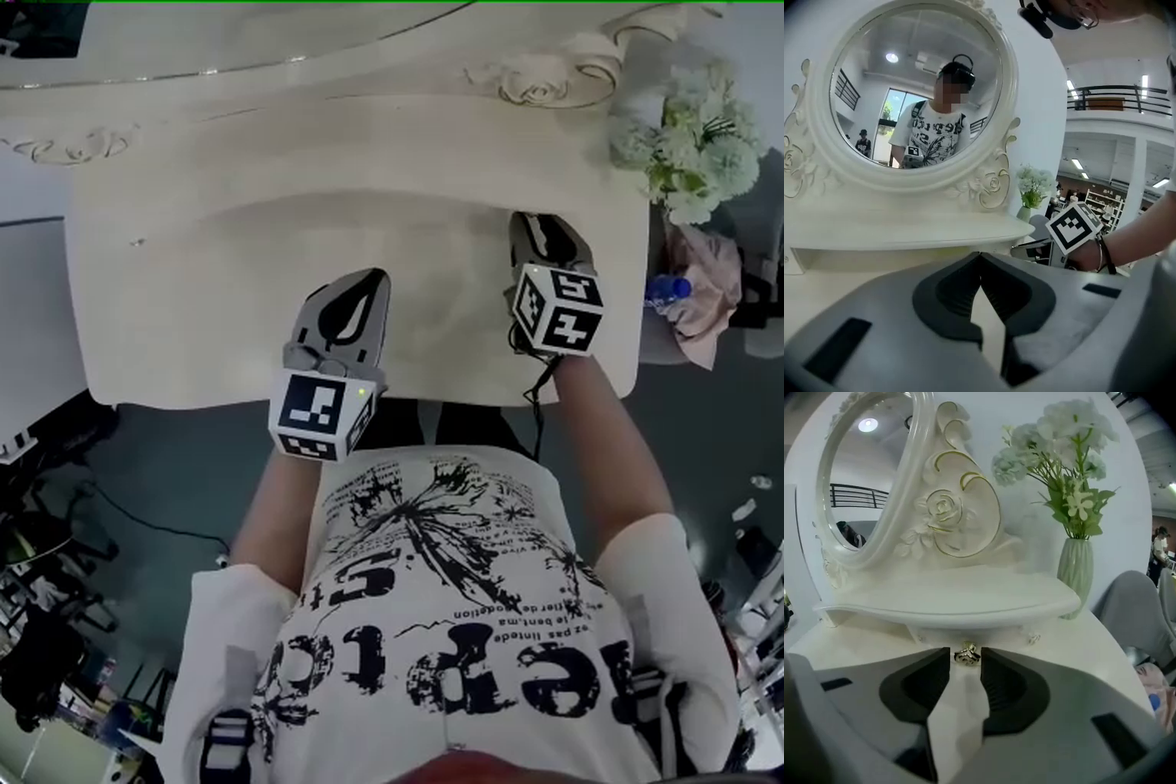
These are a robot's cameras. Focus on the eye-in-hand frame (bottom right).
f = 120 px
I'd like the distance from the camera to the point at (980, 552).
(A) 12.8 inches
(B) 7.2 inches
B
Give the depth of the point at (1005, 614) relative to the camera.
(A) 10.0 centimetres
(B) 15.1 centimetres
A
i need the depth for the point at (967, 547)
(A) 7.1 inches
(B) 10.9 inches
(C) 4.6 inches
A
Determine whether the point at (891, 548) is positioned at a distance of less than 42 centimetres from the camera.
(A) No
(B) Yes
B
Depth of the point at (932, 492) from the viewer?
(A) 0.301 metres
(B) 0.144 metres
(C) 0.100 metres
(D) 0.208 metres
B
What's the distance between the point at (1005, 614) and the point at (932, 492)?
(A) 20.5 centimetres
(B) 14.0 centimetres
A
